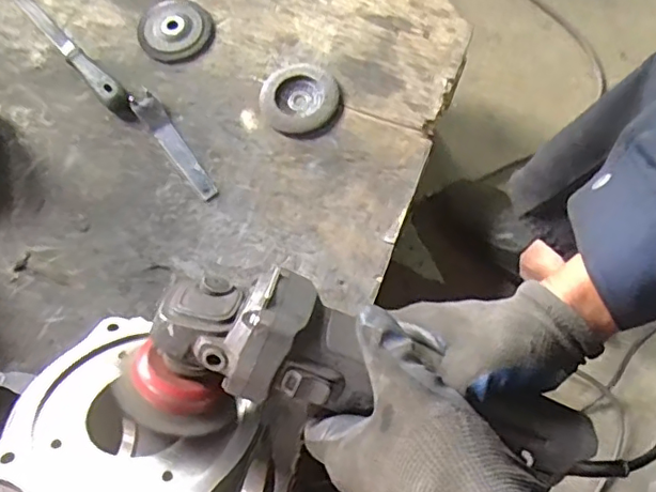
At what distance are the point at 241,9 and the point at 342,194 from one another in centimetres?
31.9

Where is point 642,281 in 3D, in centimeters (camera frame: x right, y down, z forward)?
(18.0, 2.0, 34.4)

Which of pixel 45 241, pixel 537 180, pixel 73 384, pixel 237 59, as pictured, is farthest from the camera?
pixel 237 59

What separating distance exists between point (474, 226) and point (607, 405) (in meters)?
0.280

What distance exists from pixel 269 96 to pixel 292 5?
0.153m

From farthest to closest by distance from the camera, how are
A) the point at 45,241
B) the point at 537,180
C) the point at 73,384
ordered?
the point at 45,241 > the point at 537,180 > the point at 73,384

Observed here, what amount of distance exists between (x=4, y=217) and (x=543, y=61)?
811 mm

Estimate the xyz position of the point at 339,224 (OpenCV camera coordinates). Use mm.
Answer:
(13, -25, 688)

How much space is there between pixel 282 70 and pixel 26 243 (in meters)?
0.373

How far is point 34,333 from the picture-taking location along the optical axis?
0.655 metres

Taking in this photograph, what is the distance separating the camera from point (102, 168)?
736 mm

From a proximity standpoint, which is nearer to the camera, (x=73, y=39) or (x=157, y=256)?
(x=157, y=256)

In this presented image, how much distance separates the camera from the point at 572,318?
34.8cm

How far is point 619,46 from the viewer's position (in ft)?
3.290

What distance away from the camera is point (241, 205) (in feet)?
2.320

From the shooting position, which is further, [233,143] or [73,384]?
[233,143]

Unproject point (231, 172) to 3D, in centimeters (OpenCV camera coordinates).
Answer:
(-11.6, -8.8, 72.3)

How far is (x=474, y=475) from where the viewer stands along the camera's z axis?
0.269 meters

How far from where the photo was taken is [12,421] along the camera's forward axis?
39.1 cm

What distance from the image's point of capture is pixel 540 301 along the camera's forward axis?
0.362 m

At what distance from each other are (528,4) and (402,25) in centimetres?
36.7

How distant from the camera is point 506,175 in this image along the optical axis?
2.763 feet
